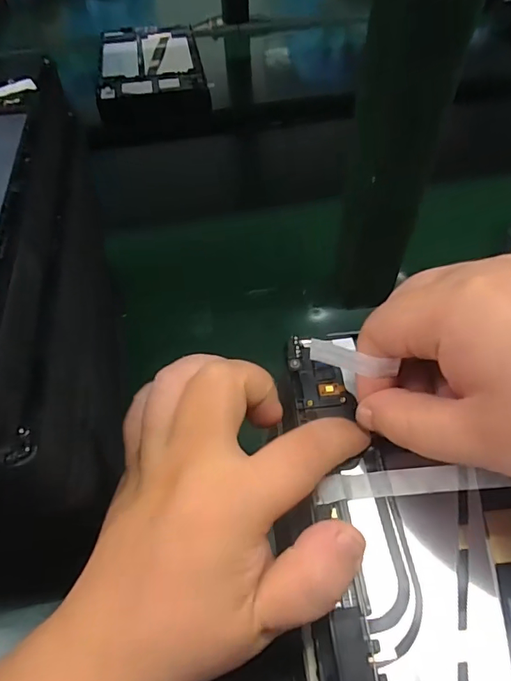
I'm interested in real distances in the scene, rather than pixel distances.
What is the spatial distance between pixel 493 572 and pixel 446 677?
0.123ft

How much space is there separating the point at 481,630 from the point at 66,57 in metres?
1.26

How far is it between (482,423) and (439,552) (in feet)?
0.20

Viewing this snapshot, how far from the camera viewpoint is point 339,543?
0.483 feet

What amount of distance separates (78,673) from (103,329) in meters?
0.16

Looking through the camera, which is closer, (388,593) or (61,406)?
(388,593)

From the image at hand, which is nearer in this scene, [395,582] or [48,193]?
[395,582]

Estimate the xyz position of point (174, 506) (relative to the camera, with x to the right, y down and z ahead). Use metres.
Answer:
(-0.028, 0.058, 0.159)

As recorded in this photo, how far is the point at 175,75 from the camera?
648mm

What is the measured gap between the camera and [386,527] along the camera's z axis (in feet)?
0.55

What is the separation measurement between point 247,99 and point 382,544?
92.0 centimetres

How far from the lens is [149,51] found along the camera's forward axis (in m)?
0.70

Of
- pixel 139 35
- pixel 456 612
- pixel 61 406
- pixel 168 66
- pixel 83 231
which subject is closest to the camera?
pixel 456 612

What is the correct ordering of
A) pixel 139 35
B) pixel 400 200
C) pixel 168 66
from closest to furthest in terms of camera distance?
pixel 400 200, pixel 168 66, pixel 139 35

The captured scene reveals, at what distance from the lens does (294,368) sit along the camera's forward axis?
0.21m

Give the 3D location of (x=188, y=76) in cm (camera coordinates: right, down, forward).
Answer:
(-9.4, -37.2, 64.3)

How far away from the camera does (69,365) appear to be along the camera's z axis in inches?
7.82

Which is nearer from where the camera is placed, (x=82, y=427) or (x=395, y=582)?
(x=395, y=582)

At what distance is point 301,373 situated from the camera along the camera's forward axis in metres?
0.21

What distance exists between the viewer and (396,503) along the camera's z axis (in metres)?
0.17

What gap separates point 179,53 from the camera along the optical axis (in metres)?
0.69

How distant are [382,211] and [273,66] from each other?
2.320ft

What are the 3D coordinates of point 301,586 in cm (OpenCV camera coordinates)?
(1.4, 7.7, 14.3)
